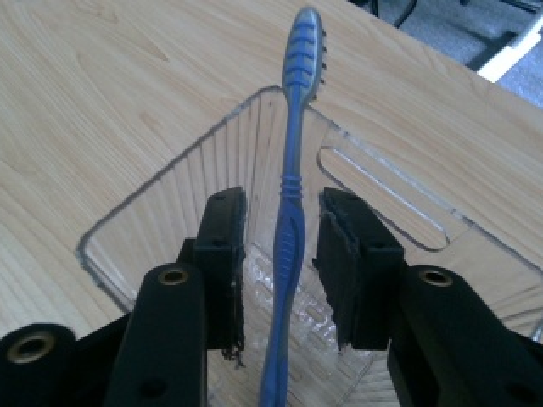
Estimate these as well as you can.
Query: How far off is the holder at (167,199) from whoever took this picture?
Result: 5.0 inches
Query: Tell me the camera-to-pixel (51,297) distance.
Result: 7.7 inches
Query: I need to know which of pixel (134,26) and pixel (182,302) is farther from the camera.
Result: pixel (134,26)
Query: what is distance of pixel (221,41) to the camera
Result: 12.8 inches
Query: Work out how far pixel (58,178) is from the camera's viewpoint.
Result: 9.2 inches
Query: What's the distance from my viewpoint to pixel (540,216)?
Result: 10.4 inches
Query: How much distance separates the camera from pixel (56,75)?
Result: 11.1 inches
